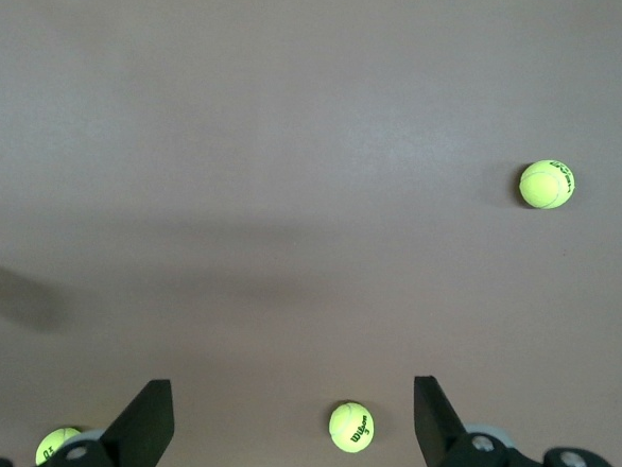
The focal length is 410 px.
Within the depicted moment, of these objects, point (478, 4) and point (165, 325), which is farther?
point (165, 325)

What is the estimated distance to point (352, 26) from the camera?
1.874 feet

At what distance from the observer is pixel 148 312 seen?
2.135ft

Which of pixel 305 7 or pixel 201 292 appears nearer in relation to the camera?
pixel 305 7

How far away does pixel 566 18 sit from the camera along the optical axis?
0.554 m

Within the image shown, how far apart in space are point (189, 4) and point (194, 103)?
0.442 feet

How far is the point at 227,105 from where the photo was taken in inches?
23.49

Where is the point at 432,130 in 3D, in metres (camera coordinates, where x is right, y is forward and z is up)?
(0.175, 0.587, 0.149)

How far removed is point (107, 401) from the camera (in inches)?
26.66

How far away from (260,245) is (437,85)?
13.66 inches

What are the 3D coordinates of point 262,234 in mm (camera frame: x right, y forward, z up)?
(-73, 623, -1)

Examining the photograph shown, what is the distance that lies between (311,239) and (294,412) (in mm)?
286

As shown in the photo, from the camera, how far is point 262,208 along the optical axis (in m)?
0.617

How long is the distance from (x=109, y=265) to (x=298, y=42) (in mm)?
440

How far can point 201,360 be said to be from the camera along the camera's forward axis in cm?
65.8

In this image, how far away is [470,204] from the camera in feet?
1.969

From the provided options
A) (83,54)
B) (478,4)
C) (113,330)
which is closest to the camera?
(478,4)

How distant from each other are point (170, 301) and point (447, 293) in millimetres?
429

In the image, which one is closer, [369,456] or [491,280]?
[491,280]

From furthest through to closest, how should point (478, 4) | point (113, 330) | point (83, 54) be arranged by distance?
point (113, 330), point (83, 54), point (478, 4)

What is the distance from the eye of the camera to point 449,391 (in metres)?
0.644

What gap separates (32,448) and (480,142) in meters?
0.874

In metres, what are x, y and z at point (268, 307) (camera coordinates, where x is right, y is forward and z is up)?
(-0.066, 0.640, -0.115)
